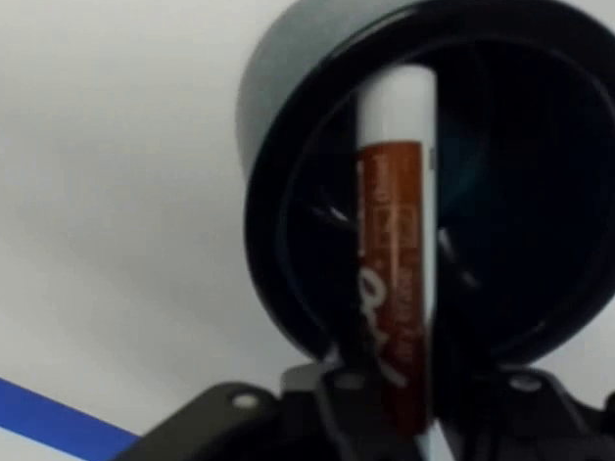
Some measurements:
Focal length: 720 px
the point at (422,422) range from camera: 15.8cm.
camera depth of the point at (260,394): 12.1cm.
farther of the point at (152,86) and the point at (420,268): The point at (152,86).
point-to-point distance the point at (152,86)–the point at (422,422): 14.3cm.
distance camera to the point at (230,282): 27.6cm.
the point at (14,130) distance to camera: 23.7cm.
